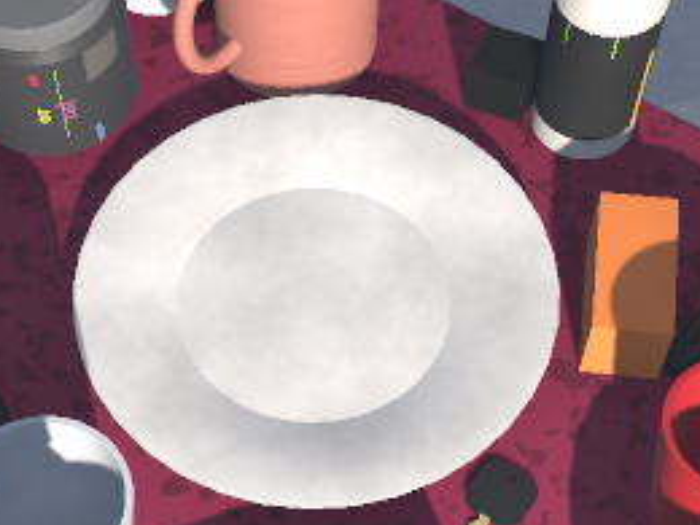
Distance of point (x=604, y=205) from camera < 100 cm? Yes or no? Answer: yes
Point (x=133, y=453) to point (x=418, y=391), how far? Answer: around 13.5 cm
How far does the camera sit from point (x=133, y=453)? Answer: around 73.5 cm
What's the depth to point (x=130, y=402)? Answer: around 73.3 cm
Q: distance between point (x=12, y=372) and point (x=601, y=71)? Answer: around 31.0 cm
